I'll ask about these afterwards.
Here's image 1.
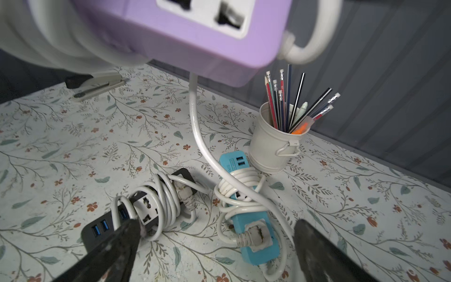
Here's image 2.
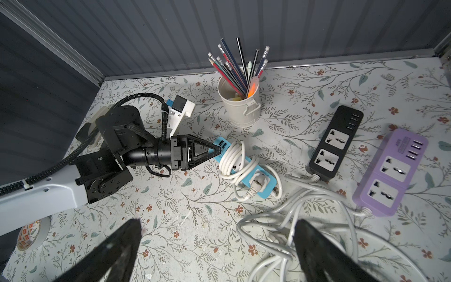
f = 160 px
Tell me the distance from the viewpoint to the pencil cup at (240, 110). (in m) 0.359 metres
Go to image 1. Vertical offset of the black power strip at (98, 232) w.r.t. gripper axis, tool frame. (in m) 0.099 metres down
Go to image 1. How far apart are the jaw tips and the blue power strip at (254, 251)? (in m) 0.163 metres
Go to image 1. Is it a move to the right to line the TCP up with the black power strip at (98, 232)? No
